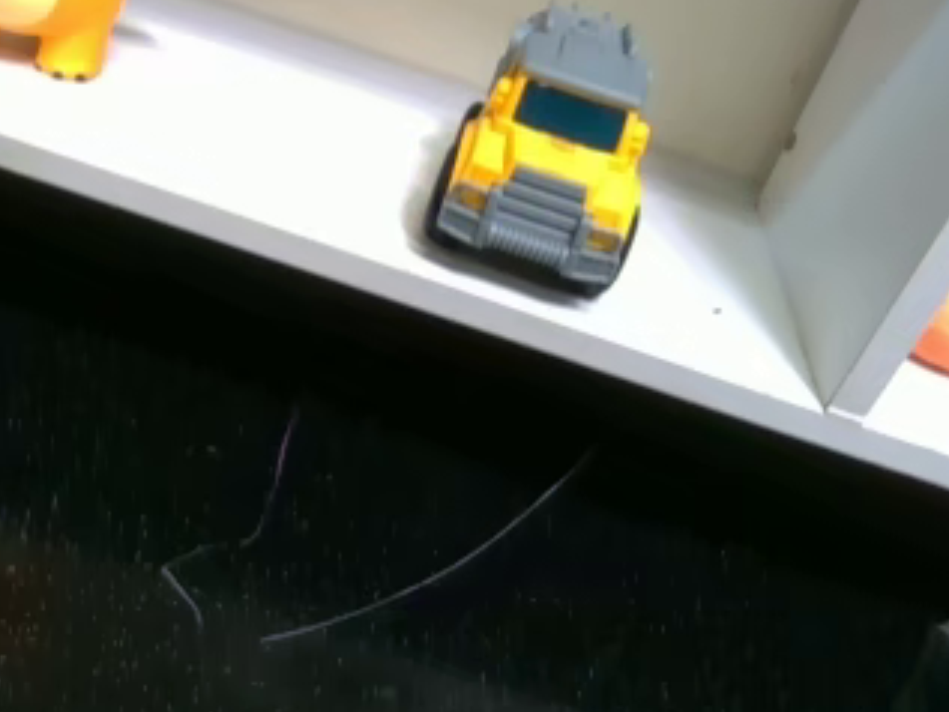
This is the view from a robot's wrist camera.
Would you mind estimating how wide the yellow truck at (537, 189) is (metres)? A gripper closing on the yellow truck at (537, 189) needs an opening of about 0.055m.
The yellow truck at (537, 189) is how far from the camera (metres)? The distance from the camera to the yellow truck at (537, 189) is 0.283m.
